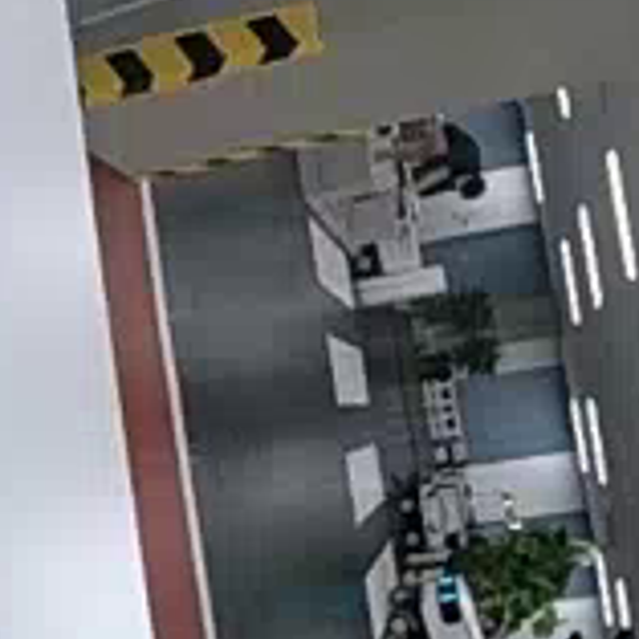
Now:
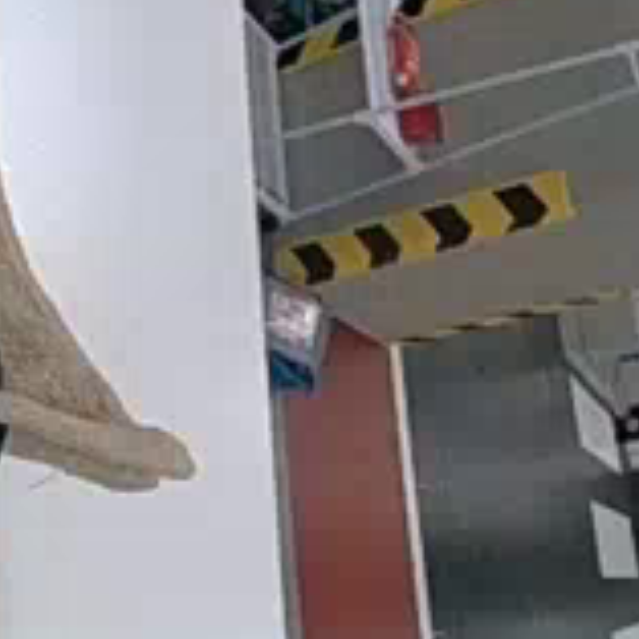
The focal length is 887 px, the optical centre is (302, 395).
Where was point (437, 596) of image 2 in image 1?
[192, 422]
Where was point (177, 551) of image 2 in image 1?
[33, 329]
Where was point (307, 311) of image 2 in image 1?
hidden
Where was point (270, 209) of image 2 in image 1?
hidden
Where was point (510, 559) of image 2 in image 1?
[257, 390]
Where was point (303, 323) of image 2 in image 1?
hidden
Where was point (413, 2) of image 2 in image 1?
out of view
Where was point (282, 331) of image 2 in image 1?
hidden
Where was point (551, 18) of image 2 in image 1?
out of view
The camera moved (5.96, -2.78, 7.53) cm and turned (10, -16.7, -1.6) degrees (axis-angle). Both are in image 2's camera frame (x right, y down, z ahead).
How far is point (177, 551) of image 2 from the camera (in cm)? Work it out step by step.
In image 1: (33, 329)
Lens distortion: small
Corrected for the turn = (33, 329) rotated by (-10, 16.7, 1.6) degrees = (299, 481)
Shift in x = 299 - 177 = 122 px
Pixels from centre = 299 - 302 = -3 px
Depth = (focal length × move right - pixels from centre × move ahead) / shift = (887 × 5.96 - (-3) × 7.53) / 122 = (5286.52 - (-22.59)) / 122 = 5309.11 / 122 = 43.5 cm
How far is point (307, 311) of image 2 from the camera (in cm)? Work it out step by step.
In image 1: hidden, so can't triangulate
Depth by eye ≈ 224.4 cm
